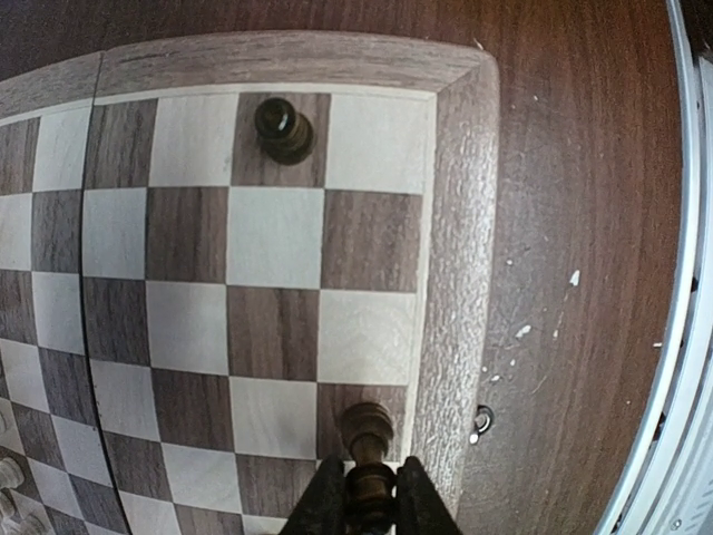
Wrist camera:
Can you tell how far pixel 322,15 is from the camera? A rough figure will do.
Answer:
about 5 inches
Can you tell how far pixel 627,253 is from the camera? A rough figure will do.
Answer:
about 6 inches
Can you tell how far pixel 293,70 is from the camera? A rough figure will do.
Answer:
about 4 inches
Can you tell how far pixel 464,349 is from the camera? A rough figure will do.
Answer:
about 5 inches
